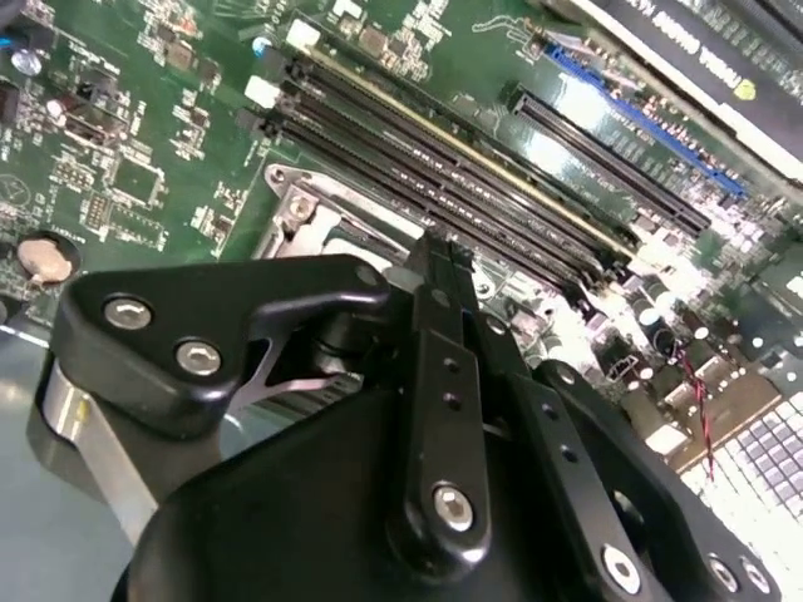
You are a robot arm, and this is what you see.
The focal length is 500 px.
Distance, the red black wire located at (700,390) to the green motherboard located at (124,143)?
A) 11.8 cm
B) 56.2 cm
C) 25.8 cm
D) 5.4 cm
C) 25.8 cm
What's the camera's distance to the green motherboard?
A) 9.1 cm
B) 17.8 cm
B) 17.8 cm
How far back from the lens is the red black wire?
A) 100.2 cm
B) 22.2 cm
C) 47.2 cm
B) 22.2 cm
